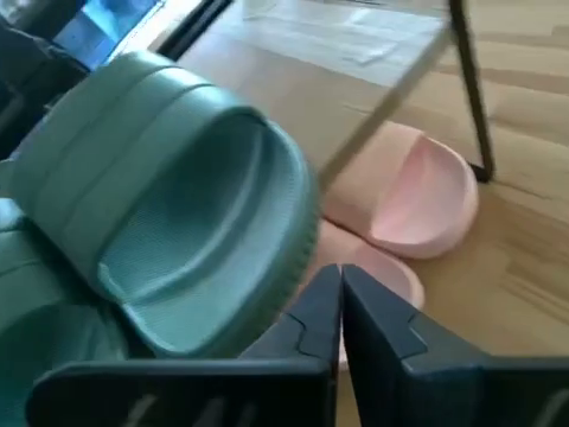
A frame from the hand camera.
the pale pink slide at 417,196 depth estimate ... 11.2in
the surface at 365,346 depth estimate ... 3.0in
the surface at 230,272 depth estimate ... 6.0in
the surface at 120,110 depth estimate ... 6.5in
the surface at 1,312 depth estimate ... 6.4in
